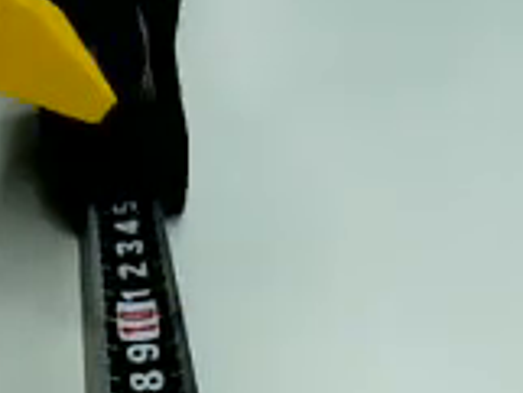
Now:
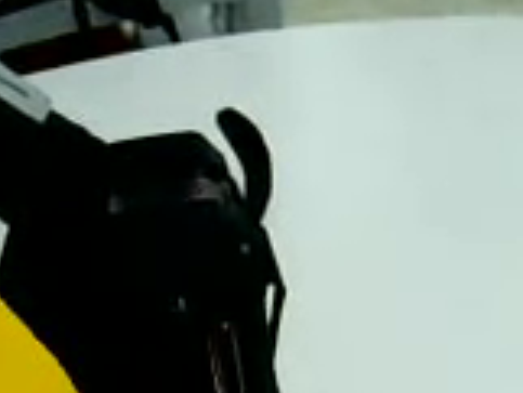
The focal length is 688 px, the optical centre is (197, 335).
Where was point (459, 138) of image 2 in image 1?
out of view
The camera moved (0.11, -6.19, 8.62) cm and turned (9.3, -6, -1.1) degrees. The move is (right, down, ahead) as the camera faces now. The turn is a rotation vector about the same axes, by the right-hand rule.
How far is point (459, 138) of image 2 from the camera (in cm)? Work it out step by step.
Same point in image 1: out of view, so can't triangulate
Estimated depth ~ 27.7 cm
